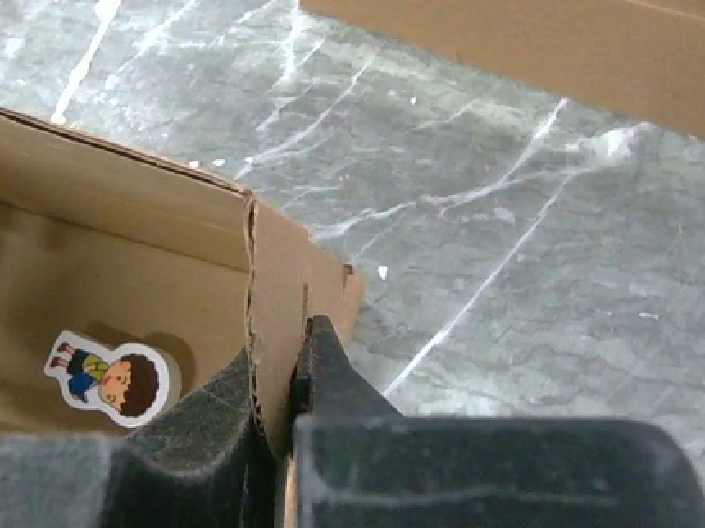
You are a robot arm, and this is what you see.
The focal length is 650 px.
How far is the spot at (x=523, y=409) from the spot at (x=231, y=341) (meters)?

~0.12 meters

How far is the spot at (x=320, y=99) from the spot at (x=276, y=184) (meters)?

~0.04 meters

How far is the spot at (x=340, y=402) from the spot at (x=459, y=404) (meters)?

~0.17 meters

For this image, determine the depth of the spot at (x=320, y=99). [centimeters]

~28 centimeters

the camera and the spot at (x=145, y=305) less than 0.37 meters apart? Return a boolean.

True

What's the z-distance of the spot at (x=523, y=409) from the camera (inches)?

~10 inches

